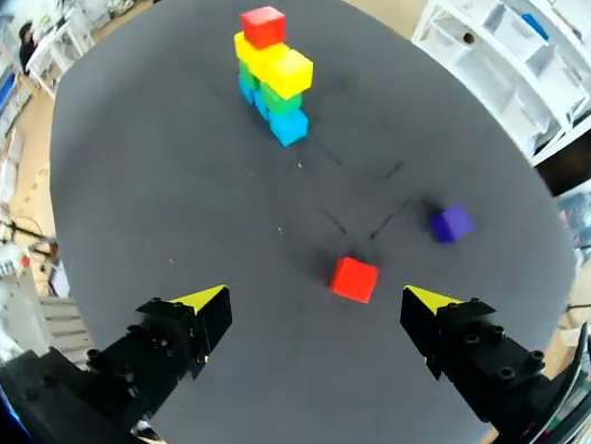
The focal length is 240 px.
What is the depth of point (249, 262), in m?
0.208
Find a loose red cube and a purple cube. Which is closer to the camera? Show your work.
Loose red cube: at (355, 277), depth ≈ 18.4 cm
Purple cube: at (453, 223), depth ≈ 20.8 cm
Comparison: 18.4 < 20.8
Closer: loose red cube
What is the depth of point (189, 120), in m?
0.246
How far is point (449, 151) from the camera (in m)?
0.273
